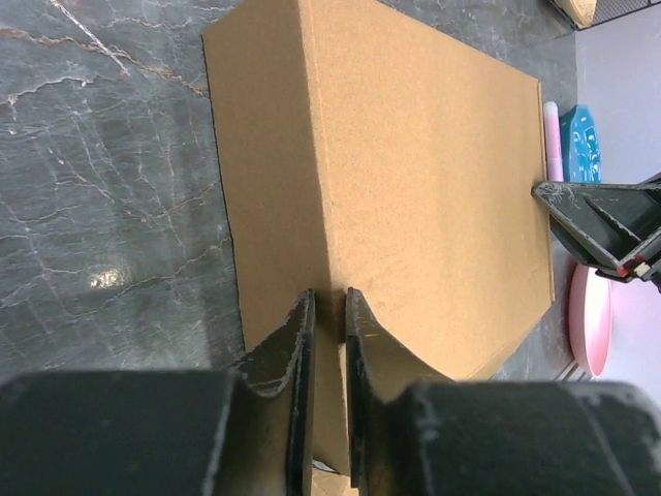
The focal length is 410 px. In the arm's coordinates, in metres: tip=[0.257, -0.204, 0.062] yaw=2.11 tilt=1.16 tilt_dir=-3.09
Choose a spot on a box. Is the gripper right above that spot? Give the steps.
Box: pixel (382, 145)
Spot straight below the gripper: (257, 295)
Offset right in the picture ~ 0.023 m
Offset up in the picture ~ 0.062 m
Picture right, in the arm's axes = (cos(yaw), sin(yaw)) = (cos(2.11), sin(2.11)) = (-0.513, 0.858)
Picture up, in the arm's axes = (-sin(yaw), cos(yaw)) = (-0.858, -0.513)
Move = offset right * picture right + offset up * picture up = 0.023 * (-0.513, 0.858) + 0.062 * (-0.858, -0.513) = (-0.065, -0.012) m
Target = tip + move = (0.257, -0.204) + (-0.065, -0.012) = (0.192, -0.216) m
Length of the move = sqrt((-0.065)**2 + (-0.012)**2) = 0.066 m
Lined up (within 0.02 m)? 0.066 >= 0.02, so no
